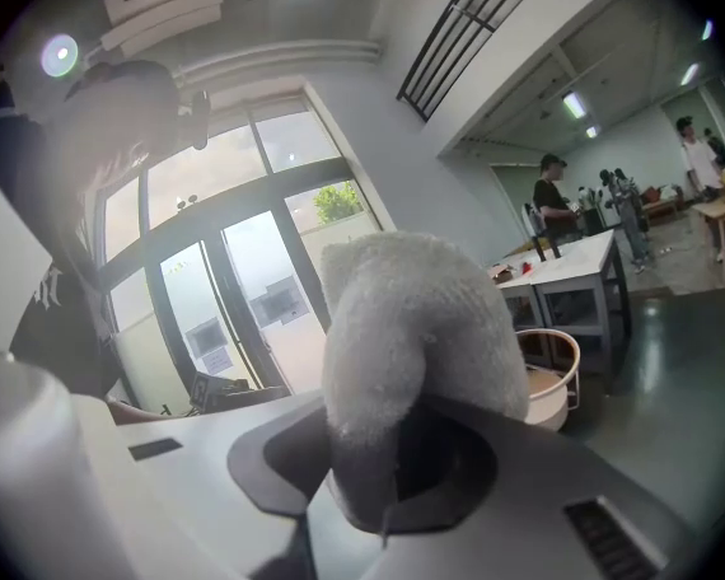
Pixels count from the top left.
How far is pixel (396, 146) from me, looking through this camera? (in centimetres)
around 217 centimetres
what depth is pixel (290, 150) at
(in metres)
around 2.15 metres
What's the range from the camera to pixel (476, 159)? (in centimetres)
around 263 centimetres
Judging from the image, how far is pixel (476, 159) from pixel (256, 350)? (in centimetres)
around 422 centimetres
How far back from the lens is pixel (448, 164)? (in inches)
around 94 inches
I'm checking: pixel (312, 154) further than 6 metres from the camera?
no
